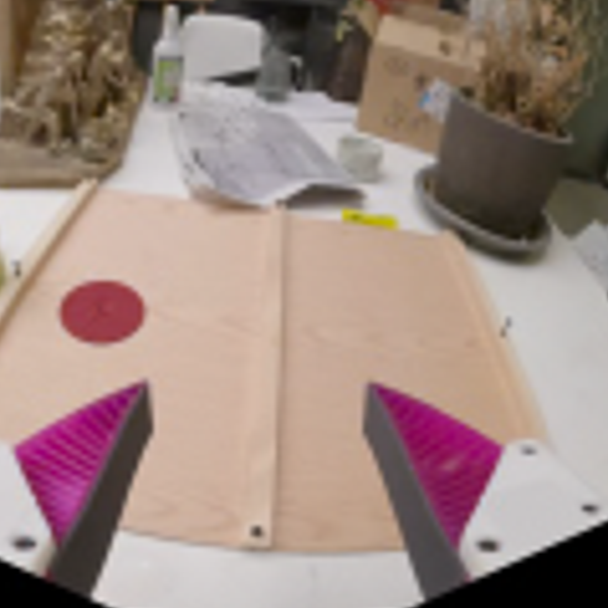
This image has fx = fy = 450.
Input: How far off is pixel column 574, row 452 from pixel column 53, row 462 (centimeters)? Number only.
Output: 48.2
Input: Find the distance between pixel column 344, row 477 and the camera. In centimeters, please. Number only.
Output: 35.1
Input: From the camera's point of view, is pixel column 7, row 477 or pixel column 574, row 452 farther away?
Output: pixel column 574, row 452
